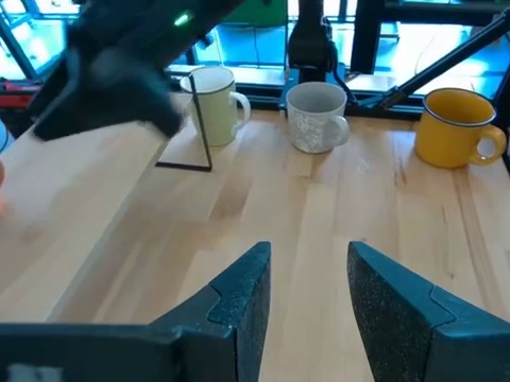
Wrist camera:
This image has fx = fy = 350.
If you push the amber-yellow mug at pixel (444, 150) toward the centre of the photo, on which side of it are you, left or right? right
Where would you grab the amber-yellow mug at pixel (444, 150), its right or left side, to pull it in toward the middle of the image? left
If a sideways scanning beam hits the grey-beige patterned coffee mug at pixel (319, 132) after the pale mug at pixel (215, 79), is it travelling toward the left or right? right
